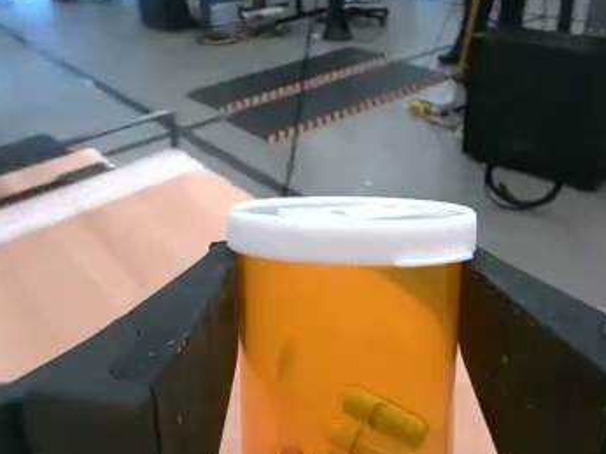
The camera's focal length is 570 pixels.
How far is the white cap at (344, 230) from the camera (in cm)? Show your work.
Real size ~ 4.1 cm
Edges: (228, 227), (475, 235)
Size in the image = sqrt((475 - 228)**2 + (235 - 227)**2) = 247 px
Distance from the camera = focal length * real size / size in the image = 570 * 4.1 / 247 = 9.5 cm
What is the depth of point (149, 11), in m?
4.82
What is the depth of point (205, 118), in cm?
315.0
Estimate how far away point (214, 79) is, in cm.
372.5
